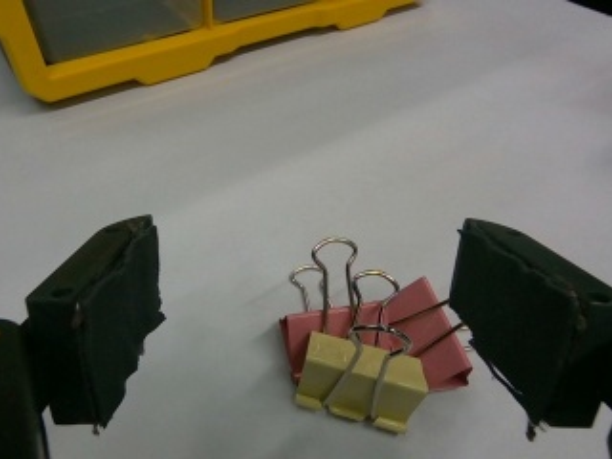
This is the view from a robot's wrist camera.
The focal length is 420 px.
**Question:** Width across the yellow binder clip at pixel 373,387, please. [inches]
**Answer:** That'd be about 1.6 in.

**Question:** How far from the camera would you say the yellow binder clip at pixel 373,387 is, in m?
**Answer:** The depth is 0.144 m.

